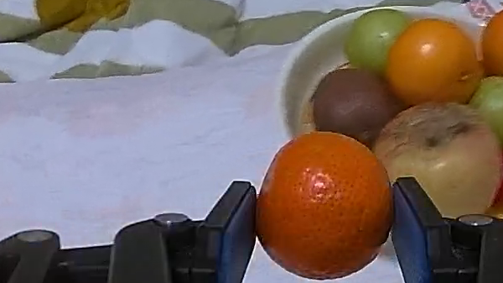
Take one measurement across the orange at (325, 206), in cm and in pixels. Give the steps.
Physical size: about 3.5 cm
Edges: (302, 276), (349, 137)
Size in the image = sqrt((349 - 302)^2 + (276 - 137)^2) = 147 px
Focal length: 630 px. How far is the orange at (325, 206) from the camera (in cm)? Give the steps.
Depth = focal length * physical size / size in the image = 630 * 3.5 / 147 = 15.0 cm
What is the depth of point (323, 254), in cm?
13.8
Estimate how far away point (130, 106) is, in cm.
41.6
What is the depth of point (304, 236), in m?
0.14
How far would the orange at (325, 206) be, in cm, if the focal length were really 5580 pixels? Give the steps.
Depth = focal length * physical size / size in the image = 5580 * 3.5 / 147 = 132.9 cm
